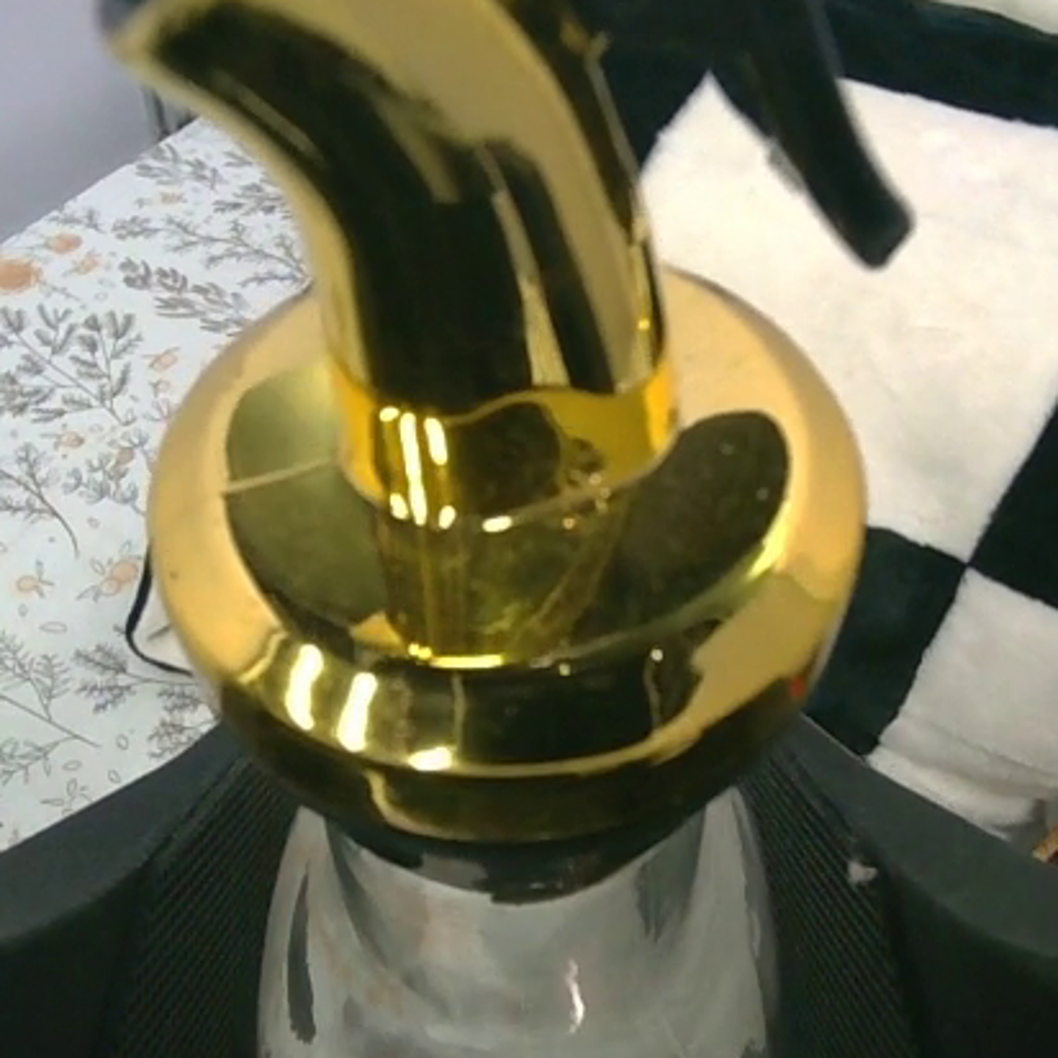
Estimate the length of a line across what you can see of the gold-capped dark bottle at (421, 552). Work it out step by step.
Actual size ≈ 4.8 cm
Edge pixels: (157, 552), (858, 552)
Size in the image = 858 − 157 = 701 px
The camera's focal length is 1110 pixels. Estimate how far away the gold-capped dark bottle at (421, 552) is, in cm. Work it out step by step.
Depth = focal length × actual size ÷ size in the image = 1110 × 4.8 ÷ 701 = 7.6 cm
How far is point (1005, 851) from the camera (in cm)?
9.1
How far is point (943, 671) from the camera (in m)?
0.362
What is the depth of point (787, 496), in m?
0.074
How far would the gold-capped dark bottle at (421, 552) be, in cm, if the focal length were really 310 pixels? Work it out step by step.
Depth = focal length × actual size ÷ size in the image = 310 × 4.8 ÷ 701 = 2.1 cm
